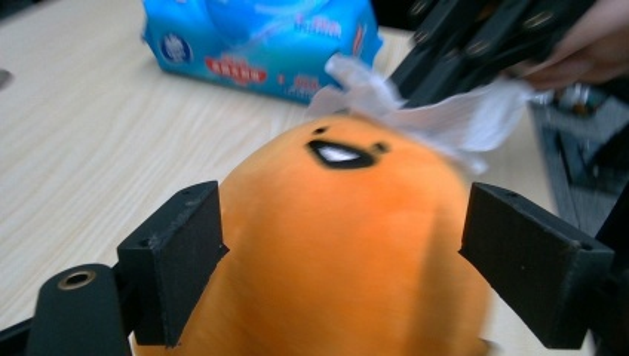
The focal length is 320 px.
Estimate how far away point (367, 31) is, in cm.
30.9
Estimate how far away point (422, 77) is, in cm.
14.4
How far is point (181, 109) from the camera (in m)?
0.291
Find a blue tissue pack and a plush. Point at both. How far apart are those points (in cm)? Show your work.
Blue tissue pack: pixel (255, 46), depth ≈ 27.2 cm
Plush: pixel (343, 278), depth ≈ 10.4 cm
Difference in the image plane ≈ 15.5 cm
Depth difference = 27.2 − 10.4 = 16.8 cm
Distance = √(difference in the image plane² + depth difference²) = √(15.5² + 16.8²) = 22.9 cm
